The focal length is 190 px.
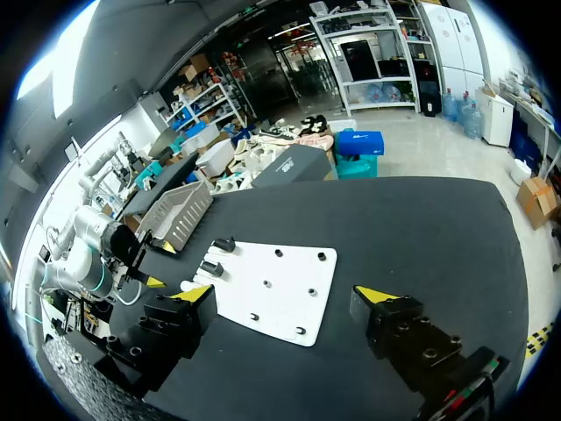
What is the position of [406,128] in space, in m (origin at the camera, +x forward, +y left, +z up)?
(1.744, -1.535, 1.157)

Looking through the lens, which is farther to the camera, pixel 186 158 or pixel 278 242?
pixel 186 158

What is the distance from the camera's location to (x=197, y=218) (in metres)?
0.550

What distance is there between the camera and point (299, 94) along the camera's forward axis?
3.636 m

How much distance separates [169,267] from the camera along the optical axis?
46.0 centimetres

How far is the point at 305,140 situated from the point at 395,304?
1.090 m

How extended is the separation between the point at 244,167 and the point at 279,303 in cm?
102.3

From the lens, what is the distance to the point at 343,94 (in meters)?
2.313

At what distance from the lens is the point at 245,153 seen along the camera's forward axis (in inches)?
44.21

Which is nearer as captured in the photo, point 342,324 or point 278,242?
point 342,324

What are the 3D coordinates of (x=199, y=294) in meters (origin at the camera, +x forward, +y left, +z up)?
(0.087, 0.046, -0.040)

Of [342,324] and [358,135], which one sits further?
[358,135]

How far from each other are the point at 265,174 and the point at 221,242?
52.3 cm

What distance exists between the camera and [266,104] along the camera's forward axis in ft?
12.864

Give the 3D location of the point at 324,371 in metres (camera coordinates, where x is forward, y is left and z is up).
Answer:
(0.179, -0.053, -0.199)

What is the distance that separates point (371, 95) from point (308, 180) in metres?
2.577

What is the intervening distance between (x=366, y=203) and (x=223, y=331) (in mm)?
360

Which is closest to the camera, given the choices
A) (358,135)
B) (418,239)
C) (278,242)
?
(418,239)

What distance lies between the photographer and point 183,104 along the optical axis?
3119mm

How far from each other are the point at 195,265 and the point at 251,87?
3930 millimetres

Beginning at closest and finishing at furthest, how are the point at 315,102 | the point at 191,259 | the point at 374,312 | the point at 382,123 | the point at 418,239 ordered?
the point at 374,312
the point at 418,239
the point at 191,259
the point at 382,123
the point at 315,102

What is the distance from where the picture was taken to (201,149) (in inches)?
95.98

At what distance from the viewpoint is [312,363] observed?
0.633 feet
